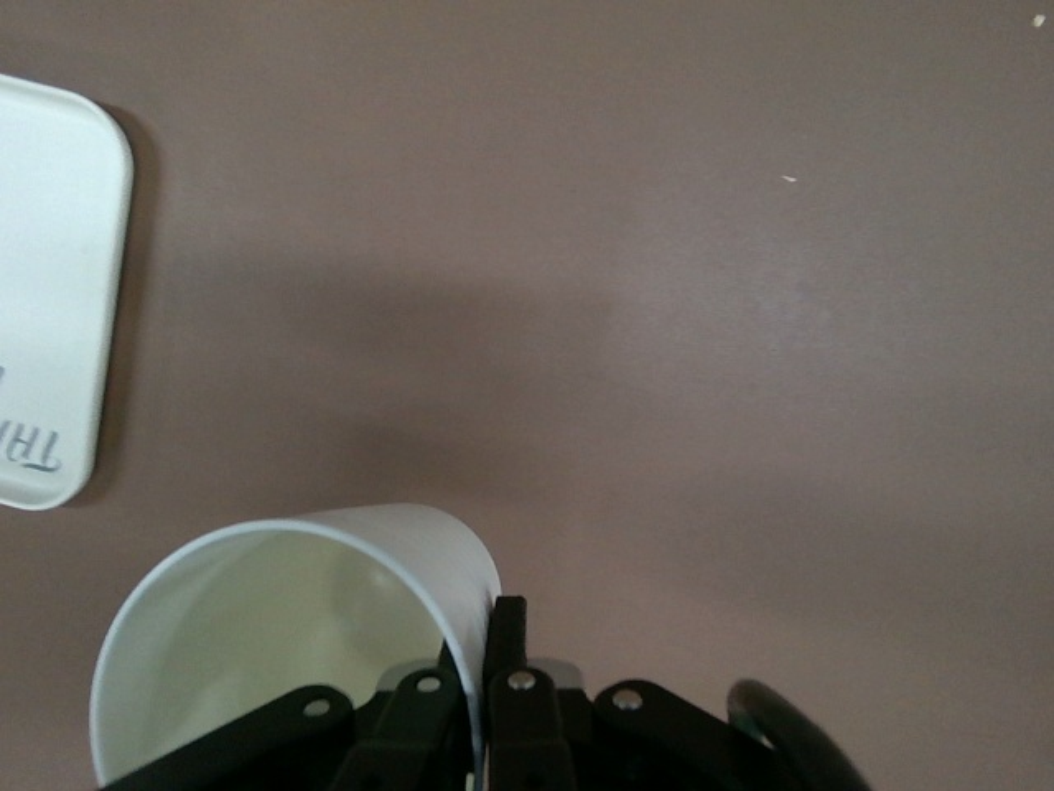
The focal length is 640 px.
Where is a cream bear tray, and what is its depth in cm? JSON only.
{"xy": [50, 315], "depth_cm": 33.7}
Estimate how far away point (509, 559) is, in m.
0.343
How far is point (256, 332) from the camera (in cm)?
33.4
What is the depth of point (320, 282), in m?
0.328
